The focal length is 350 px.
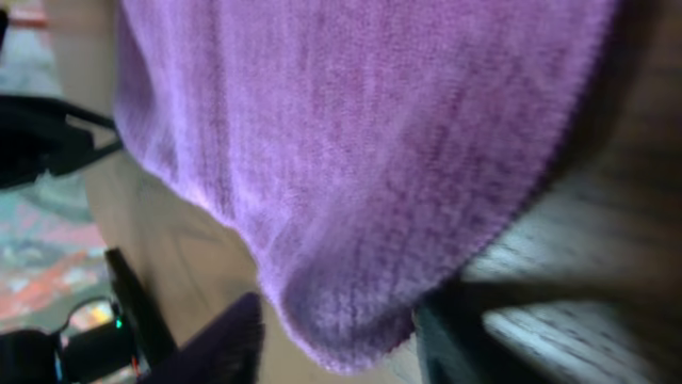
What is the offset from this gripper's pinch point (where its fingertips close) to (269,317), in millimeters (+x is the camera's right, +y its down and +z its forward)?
(-34, 29, 78)

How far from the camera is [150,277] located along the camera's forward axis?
0.398 m

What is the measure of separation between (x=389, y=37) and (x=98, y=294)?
4.727 feet

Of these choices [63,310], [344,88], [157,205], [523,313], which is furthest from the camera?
[63,310]

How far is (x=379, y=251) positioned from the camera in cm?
8.4

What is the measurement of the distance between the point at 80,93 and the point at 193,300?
41.6 cm

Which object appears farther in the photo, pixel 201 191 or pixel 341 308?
pixel 201 191

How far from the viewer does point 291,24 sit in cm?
10.6

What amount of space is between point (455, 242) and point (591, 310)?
0.088 feet

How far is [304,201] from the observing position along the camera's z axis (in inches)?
4.62

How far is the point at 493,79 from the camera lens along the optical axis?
6.3 cm

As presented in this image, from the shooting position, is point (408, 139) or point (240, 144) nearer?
point (408, 139)

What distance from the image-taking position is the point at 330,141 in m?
0.103

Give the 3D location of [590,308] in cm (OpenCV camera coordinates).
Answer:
(4.7, 2.2, 6.4)

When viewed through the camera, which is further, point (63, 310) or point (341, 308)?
point (63, 310)

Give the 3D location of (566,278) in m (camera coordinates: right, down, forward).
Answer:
(0.044, 0.017, 0.066)

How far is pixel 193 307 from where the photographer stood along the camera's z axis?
0.280 meters

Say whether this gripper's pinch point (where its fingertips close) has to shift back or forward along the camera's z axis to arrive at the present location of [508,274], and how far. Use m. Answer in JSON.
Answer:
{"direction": "back", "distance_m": 0.021}

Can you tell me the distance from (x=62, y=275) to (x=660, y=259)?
1423mm

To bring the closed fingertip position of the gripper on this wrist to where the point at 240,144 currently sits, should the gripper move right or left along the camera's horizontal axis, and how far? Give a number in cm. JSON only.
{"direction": "left", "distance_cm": 4.2}

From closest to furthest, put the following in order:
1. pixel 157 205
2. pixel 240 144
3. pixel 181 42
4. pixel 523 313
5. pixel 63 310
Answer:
pixel 523 313 < pixel 240 144 < pixel 181 42 < pixel 157 205 < pixel 63 310

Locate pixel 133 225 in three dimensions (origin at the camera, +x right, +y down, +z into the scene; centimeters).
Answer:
(-24.2, 4.2, 40.8)

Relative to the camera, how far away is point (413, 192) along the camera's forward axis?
0.256 ft

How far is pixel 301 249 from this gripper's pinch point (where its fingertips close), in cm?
2.6

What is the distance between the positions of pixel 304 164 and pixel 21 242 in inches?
50.63

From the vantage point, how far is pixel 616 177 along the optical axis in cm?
5.7

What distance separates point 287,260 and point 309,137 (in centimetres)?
4.3
